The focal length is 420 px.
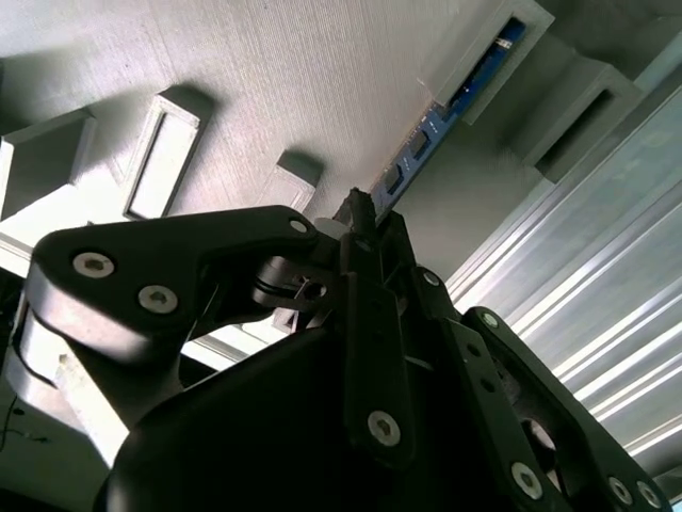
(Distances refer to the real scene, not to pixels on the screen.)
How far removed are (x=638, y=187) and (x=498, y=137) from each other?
0.07m

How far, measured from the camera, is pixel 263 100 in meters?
0.15

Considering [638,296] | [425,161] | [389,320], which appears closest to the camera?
[389,320]

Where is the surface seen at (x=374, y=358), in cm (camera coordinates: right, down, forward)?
(0.7, 2.0, 8.1)

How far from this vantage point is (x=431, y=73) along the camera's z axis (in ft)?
0.46

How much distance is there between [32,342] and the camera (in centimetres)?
7.5

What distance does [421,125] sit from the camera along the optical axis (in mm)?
150

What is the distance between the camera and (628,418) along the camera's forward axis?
23.7cm

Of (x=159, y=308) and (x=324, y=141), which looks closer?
(x=159, y=308)

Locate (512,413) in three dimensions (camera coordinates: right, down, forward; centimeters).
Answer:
(3.4, 3.1, 8.2)

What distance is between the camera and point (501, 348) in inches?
4.44

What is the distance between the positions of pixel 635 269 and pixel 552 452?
13.2 centimetres

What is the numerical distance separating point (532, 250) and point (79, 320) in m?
0.17

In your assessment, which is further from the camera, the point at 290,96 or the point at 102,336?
the point at 290,96

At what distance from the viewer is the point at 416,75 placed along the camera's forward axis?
0.15m

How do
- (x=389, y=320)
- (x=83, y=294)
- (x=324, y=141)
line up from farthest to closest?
(x=324, y=141), (x=389, y=320), (x=83, y=294)

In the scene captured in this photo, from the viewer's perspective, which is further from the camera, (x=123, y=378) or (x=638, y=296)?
(x=638, y=296)

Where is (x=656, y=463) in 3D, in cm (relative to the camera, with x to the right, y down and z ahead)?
(19.2, 12.8, 25.3)

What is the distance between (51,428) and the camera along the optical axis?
4.984 feet

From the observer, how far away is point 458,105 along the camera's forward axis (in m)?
0.13

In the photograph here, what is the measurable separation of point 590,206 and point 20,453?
2.12 meters

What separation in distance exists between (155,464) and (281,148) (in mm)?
128

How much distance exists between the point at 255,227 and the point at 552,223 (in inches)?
5.24
